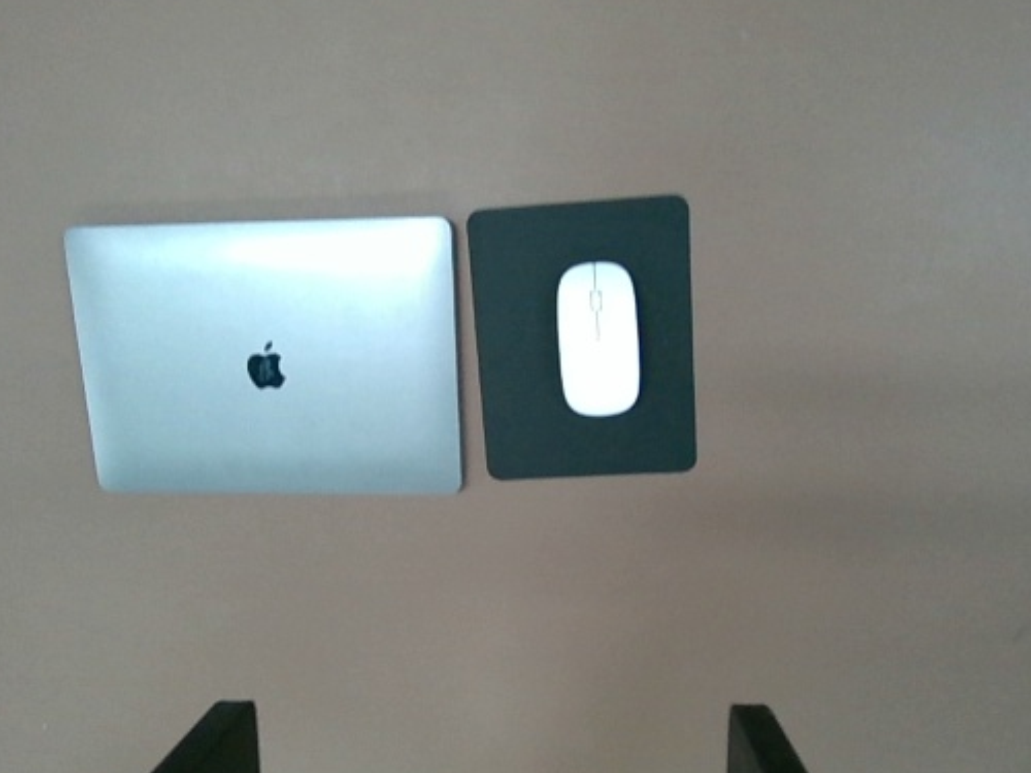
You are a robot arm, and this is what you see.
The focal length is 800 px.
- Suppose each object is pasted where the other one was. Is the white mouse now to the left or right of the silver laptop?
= left
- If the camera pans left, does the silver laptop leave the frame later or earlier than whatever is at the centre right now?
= later
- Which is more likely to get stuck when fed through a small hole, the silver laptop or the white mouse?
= the silver laptop
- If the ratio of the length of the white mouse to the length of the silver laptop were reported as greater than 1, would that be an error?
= yes
